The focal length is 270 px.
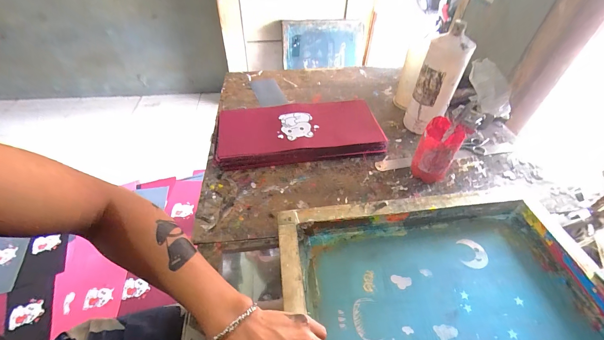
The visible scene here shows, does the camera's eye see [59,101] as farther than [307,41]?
Yes

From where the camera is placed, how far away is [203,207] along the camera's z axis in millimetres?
503

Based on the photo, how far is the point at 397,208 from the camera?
0.46 metres

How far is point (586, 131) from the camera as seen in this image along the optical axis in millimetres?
619

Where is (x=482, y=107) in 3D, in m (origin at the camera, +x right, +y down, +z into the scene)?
(0.454, -0.157, 0.690)

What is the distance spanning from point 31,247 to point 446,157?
1477 mm

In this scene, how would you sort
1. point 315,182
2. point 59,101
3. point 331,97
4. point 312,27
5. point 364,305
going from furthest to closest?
point 59,101, point 312,27, point 331,97, point 315,182, point 364,305

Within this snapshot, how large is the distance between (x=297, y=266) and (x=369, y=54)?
149.6cm

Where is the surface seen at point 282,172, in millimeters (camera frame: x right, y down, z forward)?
(-40, 5, 568)

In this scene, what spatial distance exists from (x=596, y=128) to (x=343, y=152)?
0.58m

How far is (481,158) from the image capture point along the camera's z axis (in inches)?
23.25

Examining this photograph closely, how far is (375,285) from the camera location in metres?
0.41

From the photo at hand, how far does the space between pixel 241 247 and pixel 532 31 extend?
75.5cm

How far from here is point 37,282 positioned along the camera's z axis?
1.03 meters

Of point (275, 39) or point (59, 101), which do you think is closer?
point (275, 39)

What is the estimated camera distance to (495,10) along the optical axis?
25.58 inches

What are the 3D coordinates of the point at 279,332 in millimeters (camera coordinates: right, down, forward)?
(-22, 163, 277)

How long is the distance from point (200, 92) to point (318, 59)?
33.51 inches

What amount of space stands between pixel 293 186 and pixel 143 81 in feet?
5.41

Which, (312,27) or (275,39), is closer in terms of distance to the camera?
(312,27)

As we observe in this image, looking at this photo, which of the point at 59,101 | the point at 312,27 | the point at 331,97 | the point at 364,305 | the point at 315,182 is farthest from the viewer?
the point at 59,101

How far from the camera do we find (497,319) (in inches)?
14.80

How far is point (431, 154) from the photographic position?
48.5 cm
